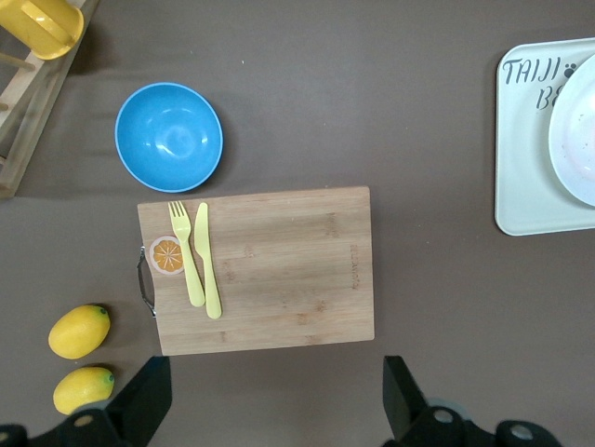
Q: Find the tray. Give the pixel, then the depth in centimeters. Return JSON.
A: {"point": [530, 140], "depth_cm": 51.2}
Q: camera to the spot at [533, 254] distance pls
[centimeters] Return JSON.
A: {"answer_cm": 54.7}
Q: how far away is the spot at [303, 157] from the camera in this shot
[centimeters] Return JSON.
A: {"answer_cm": 51.2}
